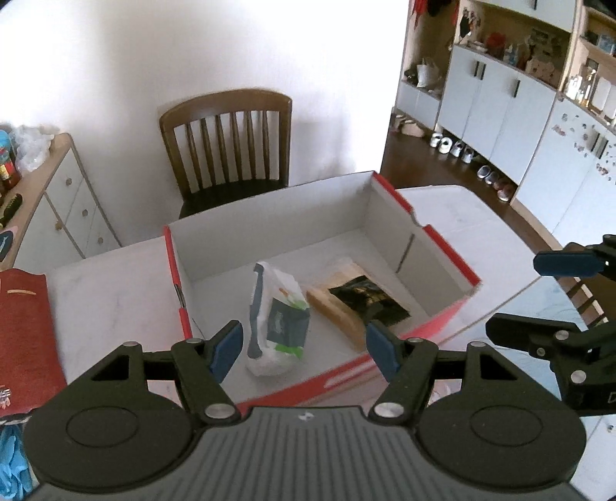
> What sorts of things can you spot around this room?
There's an open box with a few packaged items in it, a table, a dark wooden chair, white cabinets and drawers, several shoes, a red bag and black gripper parts.
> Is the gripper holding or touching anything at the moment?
Nothing that I can see
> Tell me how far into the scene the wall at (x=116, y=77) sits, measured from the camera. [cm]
Around 64.0 centimeters.
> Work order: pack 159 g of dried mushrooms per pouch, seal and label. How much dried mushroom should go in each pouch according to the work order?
159 g
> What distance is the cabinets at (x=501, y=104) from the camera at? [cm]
Around 152.9 centimeters.
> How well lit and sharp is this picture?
It's brightly lit and mostly clear, with the pale wall and tabletop looking quite washed out.
